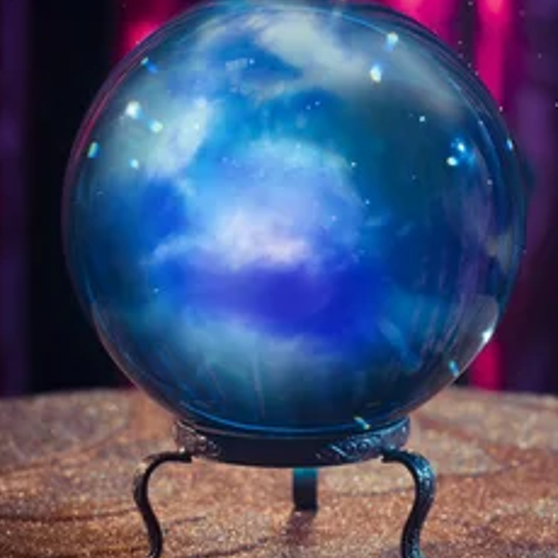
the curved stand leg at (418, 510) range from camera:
580 mm
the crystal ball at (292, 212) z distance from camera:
557 mm
